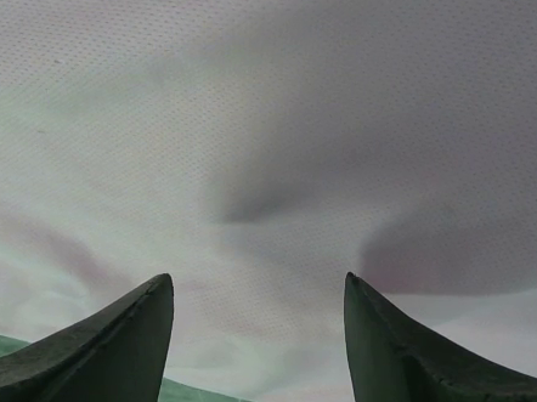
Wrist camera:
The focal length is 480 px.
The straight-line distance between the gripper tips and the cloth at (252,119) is 5 cm.
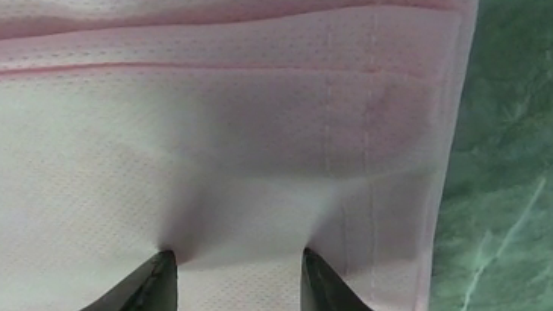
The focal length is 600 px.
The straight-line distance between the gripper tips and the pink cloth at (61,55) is 7 cm.
